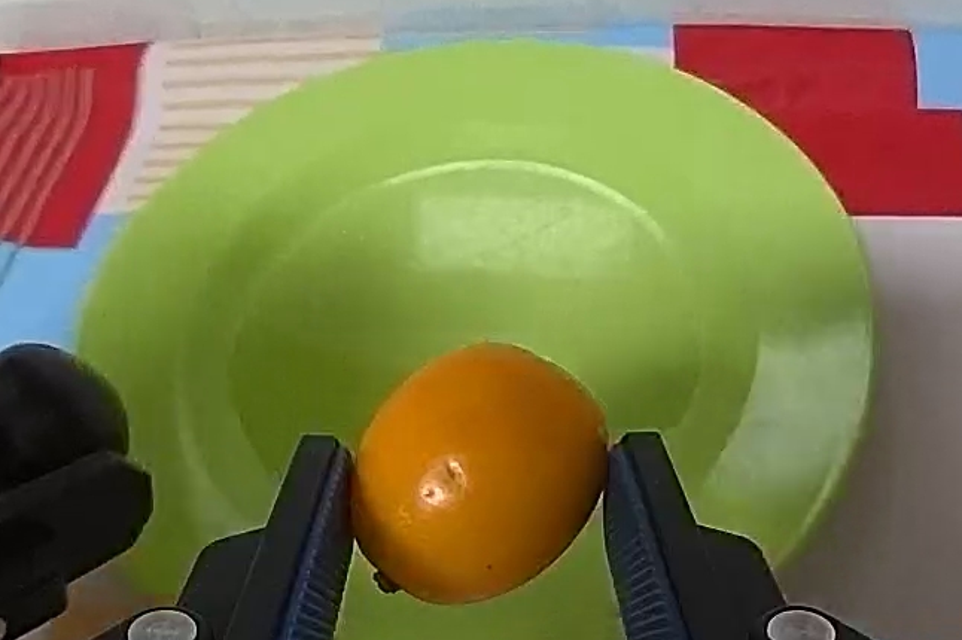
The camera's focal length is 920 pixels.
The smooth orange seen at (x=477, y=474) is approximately 30 millimetres in width.
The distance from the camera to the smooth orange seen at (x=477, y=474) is 105 millimetres.
